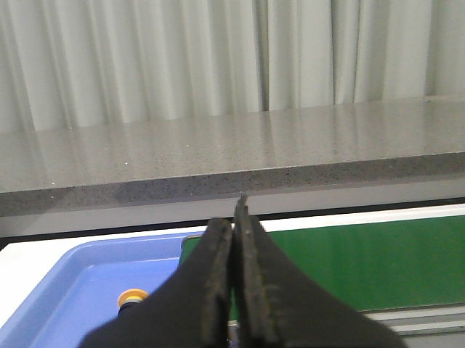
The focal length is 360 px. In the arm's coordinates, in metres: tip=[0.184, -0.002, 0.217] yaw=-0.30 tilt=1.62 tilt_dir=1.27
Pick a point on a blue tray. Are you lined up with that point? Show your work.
Blue tray: at (69, 291)
Where the gripper would land if lowered straight down: below the picture
Gap right in the picture ≈ -0.224 m
Gap up in the picture ≈ 0.305 m
Picture right, in the arm's axes = (cos(yaw), sin(yaw)) = (cos(-0.30), sin(-0.30)) = (0.955, -0.296)
Picture up, in the arm's axes = (-sin(yaw), cos(yaw)) = (0.296, 0.955)
Move = gap right × picture right + gap up × picture up = -0.224 × (0.955, -0.296) + 0.305 × (0.296, 0.955) = (-0.124, 0.358) m
New position = tip + move = (0.184, -0.002) + (-0.124, 0.358) = (0.060, 0.356) m
Distance to move = √((-0.124)² + 0.358²) = 0.379 m
Lined up (within 0.02 m)? 0.379 ≥ 0.02, so no
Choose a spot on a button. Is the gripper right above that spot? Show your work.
Button: at (132, 296)
Where the gripper would land if lowered straight down: below the picture
Gap right in the picture ≈ -0.121 m
Gap up in the picture ≈ 0.245 m
Picture right, in the arm's axes = (cos(yaw), sin(yaw)) = (cos(-0.30), sin(-0.30)) = (0.955, -0.296)
Picture up, in the arm's axes = (-sin(yaw), cos(yaw)) = (0.296, 0.955)
Move = gap right × picture right + gap up × picture up = -0.121 × (0.955, -0.296) + 0.245 × (0.296, 0.955) = (-0.043, 0.270) m
New position = tip + move = (0.184, -0.002) + (-0.043, 0.270) = (0.141, 0.268) m
Distance to move = √((-0.043)² + 0.270²) = 0.273 m
Lined up (within 0.02 m)? 0.273 ≥ 0.02, so no
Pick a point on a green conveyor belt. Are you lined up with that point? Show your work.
Green conveyor belt: at (363, 264)
Where the gripper would land if lowered straight down: below the picture
Gap right in the picture ≈ 0.127 m
Gap up in the picture ≈ 0.211 m
Picture right, in the arm's axes = (cos(yaw), sin(yaw)) = (cos(-0.30), sin(-0.30)) = (0.955, -0.296)
Picture up, in the arm's axes = (-sin(yaw), cos(yaw)) = (0.296, 0.955)
Move = gap right × picture right + gap up × picture up = 0.127 × (0.955, -0.296) + 0.211 × (0.296, 0.955) = (0.184, 0.164) m
New position = tip + move = (0.184, -0.002) + (0.184, 0.164) = (0.368, 0.162) m
Distance to move = √(0.184² + 0.164²) = 0.246 m
Lined up (within 0.02 m)? 0.246 ≥ 0.02, so no
